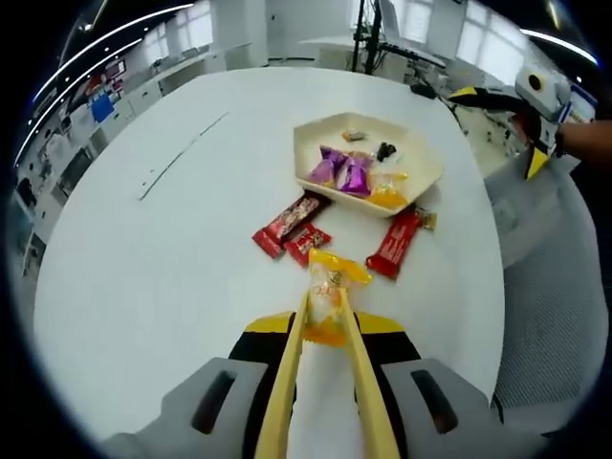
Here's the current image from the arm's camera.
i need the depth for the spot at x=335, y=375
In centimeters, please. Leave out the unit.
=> 14.4
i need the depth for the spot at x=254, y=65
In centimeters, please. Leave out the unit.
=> 298.5
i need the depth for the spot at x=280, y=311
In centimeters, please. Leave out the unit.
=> 17.6
